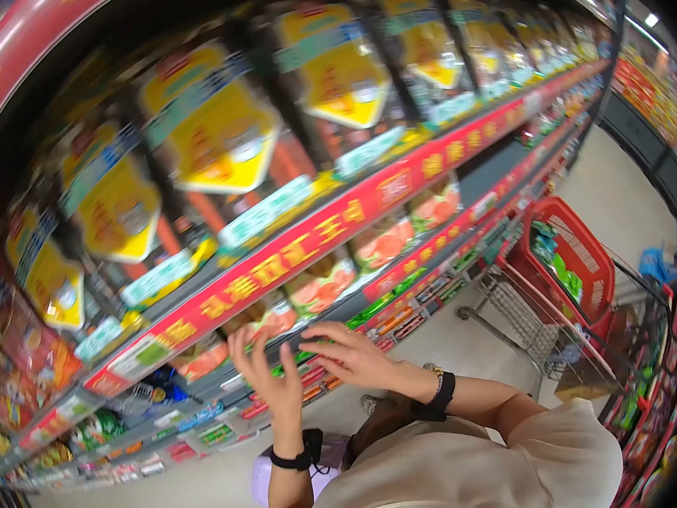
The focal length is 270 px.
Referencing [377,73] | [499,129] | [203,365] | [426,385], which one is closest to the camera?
[377,73]

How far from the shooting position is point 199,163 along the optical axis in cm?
17.0

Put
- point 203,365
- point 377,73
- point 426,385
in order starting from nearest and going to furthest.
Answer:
point 377,73
point 426,385
point 203,365

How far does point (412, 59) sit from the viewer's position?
0.208 m

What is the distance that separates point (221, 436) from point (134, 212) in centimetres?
94.1

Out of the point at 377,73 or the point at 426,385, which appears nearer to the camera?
the point at 377,73

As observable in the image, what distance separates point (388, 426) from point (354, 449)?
8.7cm

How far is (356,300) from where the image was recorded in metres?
0.451

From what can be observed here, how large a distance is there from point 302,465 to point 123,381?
0.971ft

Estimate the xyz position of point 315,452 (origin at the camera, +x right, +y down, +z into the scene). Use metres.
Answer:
(-0.034, 0.346, 0.375)

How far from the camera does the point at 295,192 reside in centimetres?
21.3

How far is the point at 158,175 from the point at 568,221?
3.707 ft

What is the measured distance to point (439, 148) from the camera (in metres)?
0.259

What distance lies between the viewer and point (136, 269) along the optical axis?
184 millimetres

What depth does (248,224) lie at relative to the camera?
0.205 m

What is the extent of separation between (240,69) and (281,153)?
0.078 m

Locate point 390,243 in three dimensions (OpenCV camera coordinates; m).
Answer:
(0.088, -0.017, 0.448)

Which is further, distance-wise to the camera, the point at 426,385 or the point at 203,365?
the point at 203,365

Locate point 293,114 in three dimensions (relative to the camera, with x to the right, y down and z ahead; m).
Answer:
(-0.035, -0.112, 0.194)

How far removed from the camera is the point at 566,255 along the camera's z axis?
2.529ft

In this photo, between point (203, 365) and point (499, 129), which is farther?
point (203, 365)

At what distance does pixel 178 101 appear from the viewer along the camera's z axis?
14.6cm

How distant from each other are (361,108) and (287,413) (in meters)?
0.393
